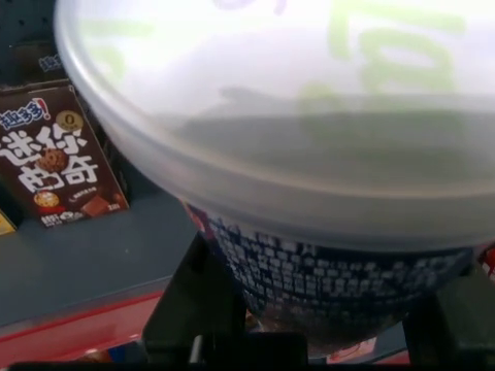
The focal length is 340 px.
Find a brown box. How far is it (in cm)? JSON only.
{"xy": [27, 123], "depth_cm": 28.7}
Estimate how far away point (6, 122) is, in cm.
28.2
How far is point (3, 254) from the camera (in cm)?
33.9
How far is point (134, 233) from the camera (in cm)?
35.6
